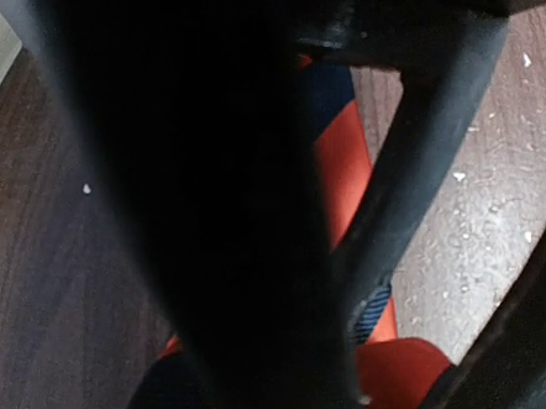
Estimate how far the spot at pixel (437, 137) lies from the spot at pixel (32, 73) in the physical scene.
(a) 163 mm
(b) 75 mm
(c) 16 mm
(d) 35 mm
(a) 163 mm
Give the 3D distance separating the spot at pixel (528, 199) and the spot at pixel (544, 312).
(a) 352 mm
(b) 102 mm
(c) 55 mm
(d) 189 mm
(b) 102 mm
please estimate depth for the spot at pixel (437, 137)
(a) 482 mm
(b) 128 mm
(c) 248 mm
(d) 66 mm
(d) 66 mm
